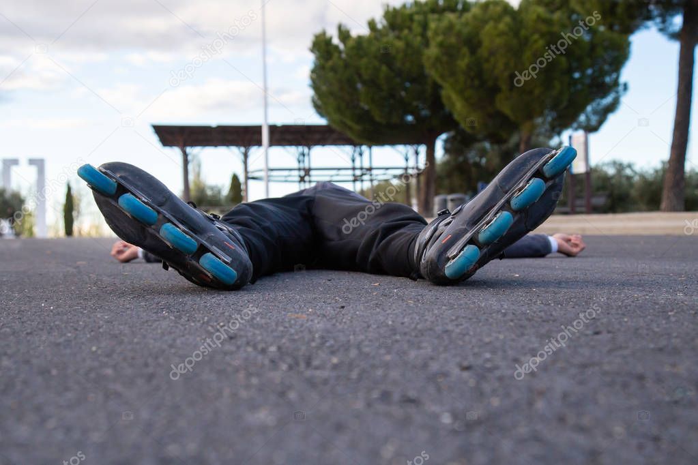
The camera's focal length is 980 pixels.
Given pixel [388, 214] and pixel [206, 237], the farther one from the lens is pixel [388, 214].
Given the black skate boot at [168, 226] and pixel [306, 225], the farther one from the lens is pixel [306, 225].
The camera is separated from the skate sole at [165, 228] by 1.44 m.
